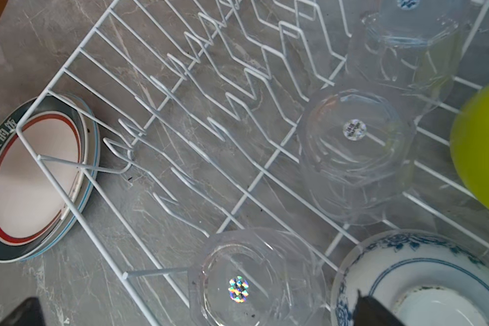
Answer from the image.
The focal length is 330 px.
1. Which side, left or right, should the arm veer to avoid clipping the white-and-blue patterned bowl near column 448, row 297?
left
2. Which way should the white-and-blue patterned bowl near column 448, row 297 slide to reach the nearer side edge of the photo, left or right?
right
